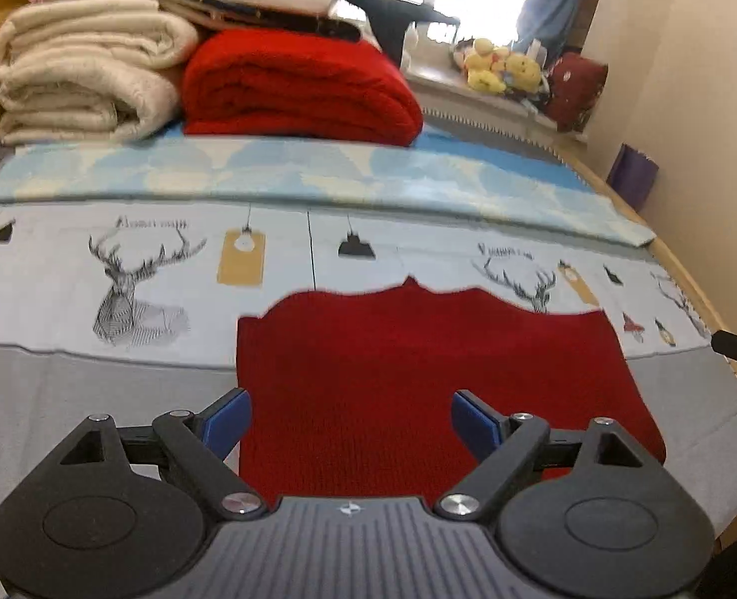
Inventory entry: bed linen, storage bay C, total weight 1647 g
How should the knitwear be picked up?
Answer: Grip a gathered fold of the fabric gently and lift slowly so the knit doesn't snag or stretch.
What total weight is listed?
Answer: 1647 g
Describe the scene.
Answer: A dark red knitted item is spread out on a bed with a white, grey and blue patterned cover, in front of a black gripper with two fingers. Folded cream and red blankets are piled at the back on the left. Yellow plush toys sit on a ledge by the bright window.
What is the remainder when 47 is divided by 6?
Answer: 5
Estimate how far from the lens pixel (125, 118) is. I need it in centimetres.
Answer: 63.3
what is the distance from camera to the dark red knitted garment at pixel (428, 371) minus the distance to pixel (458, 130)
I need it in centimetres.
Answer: -81.0
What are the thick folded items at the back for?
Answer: They are blankets, normally used to keep people warm in bed.
